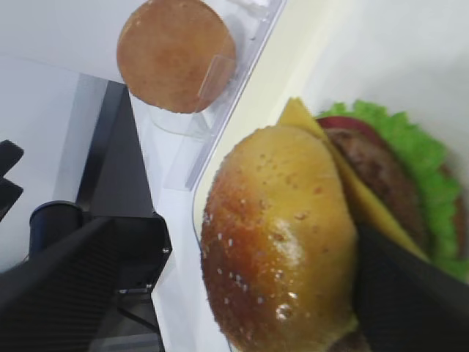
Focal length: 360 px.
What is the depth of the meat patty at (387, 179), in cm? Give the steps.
True size ≈ 4.5 cm
Opposite edges: (348, 129), (426, 229)
Apparent size = √((426 − 348)² + (229 − 129)²) = 127 px
Depth = focal length × true size ÷ apparent size = 360 × 4.5 ÷ 127 = 12.8 cm
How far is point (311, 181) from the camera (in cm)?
10.6
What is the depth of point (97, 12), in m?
0.646
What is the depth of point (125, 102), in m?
0.718
